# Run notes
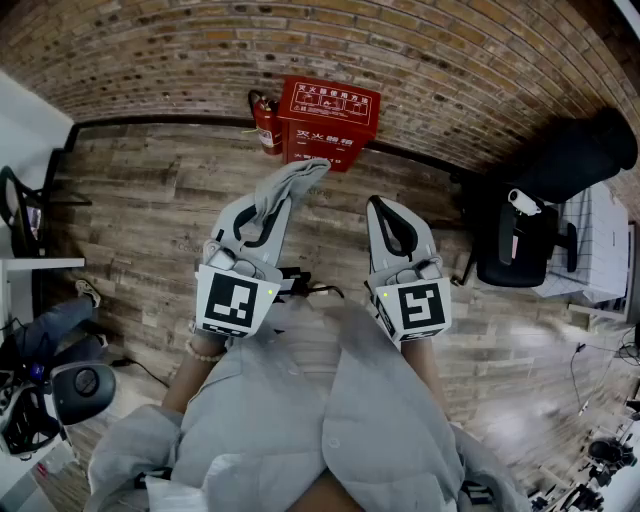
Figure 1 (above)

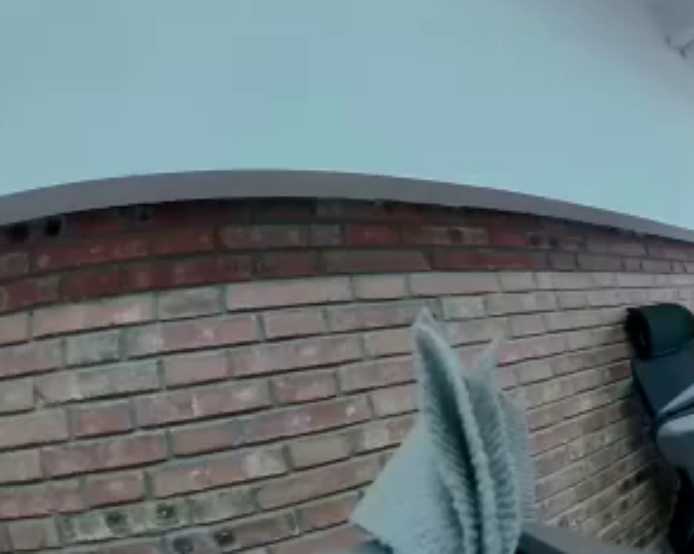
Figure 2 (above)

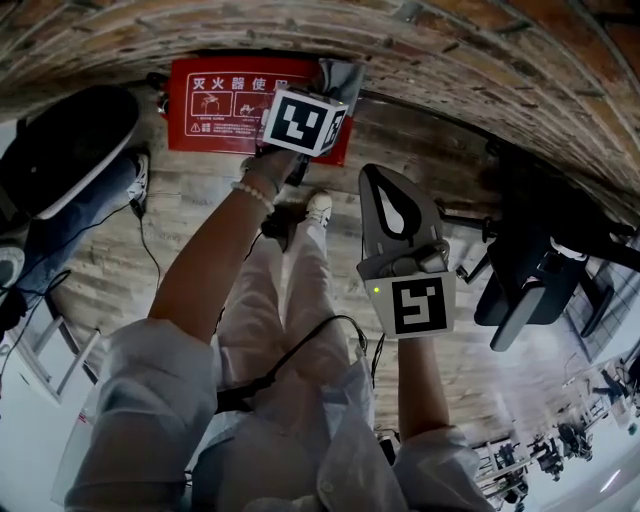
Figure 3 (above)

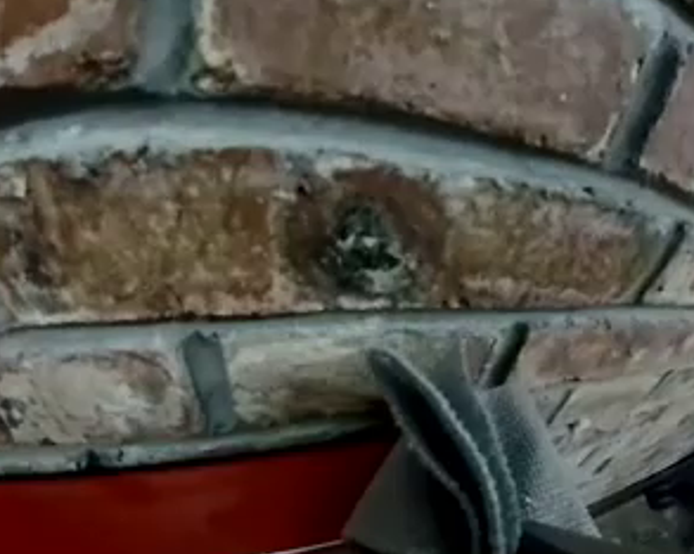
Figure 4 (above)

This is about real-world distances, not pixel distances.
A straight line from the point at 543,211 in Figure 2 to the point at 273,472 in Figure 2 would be 87.5 centimeters long.
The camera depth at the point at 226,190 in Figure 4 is 8.9 centimeters.
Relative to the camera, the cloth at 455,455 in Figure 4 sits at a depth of 6.7 centimeters.
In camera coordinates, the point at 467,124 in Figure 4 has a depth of 8.6 centimeters.
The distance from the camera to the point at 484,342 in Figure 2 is 76.8 centimeters.
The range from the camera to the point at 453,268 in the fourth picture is 11.2 centimeters.
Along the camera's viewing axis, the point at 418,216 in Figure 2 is 83.1 centimeters out.
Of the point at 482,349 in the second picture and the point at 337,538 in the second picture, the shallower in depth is the point at 337,538 in the second picture.
